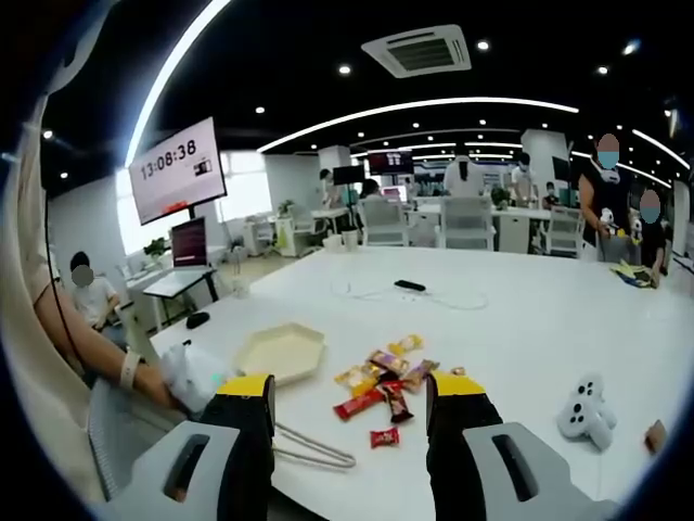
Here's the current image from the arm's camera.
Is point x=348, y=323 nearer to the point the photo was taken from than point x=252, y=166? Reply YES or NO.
YES
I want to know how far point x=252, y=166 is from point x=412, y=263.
5.357 m
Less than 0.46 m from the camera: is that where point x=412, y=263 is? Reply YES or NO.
NO
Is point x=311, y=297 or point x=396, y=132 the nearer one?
Point x=311, y=297
